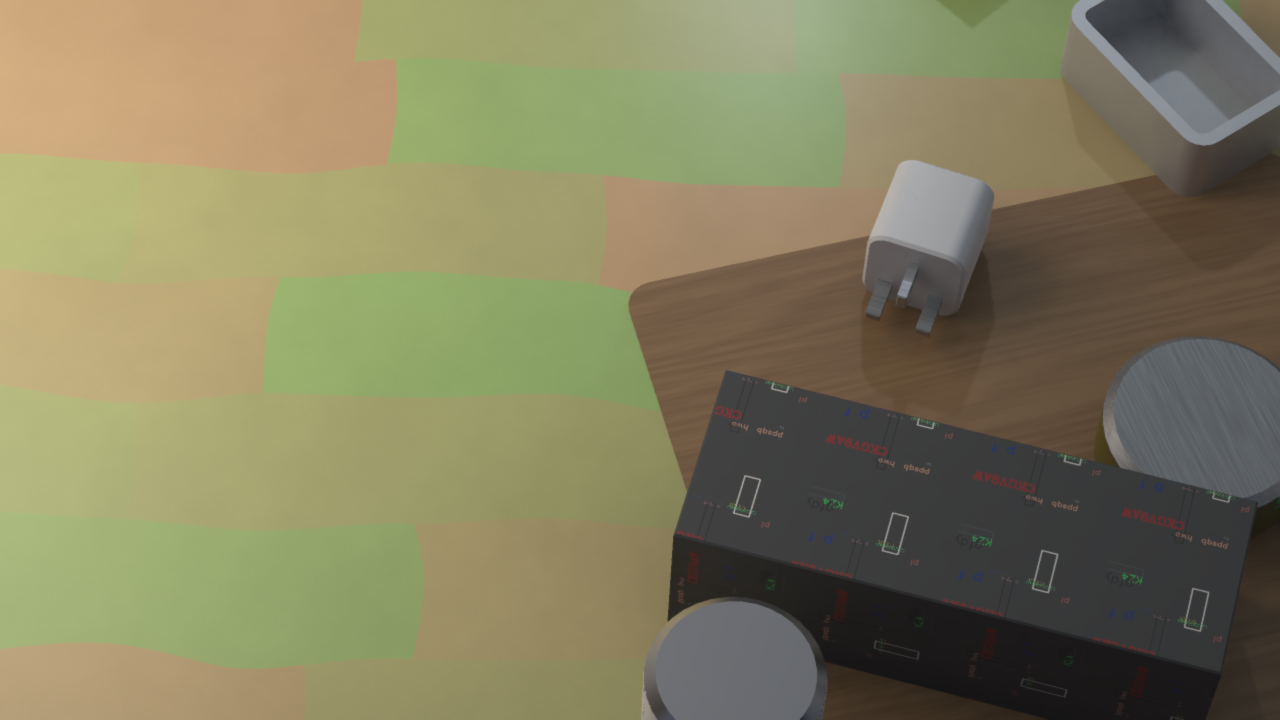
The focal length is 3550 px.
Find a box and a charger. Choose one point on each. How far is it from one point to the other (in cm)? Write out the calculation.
Box: pixel (963, 556), depth ≈ 135.7 cm
Charger: pixel (926, 241), depth ≈ 146.8 cm
Difference across the image ≈ 12.4 cm
Depth difference = 146.8 - 135.7 = 11.1 cm
Straight-line distance = sqrt(difference across the image^2 + depth difference^2) = sqrt(12.4^2 + 11.1^2) = 16.6 cm
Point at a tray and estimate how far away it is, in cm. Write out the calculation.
Location: (1177, 85)
Edge pixels: (1117, 132), (1238, 16)
Size in pixels = sqrt((1238 - 1117)^2 + (132 - 16)^2) = 168 px
Actual size ≈ 7.2 cm
Distance from the camera = focal length * actual size / size in pixels = 3550 * 7.2 / 168 = 152.1 cm
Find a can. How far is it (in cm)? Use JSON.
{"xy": [1198, 420], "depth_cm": 143.5}
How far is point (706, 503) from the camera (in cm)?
136.7
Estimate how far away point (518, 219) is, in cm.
152.3
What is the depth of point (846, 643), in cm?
139.3
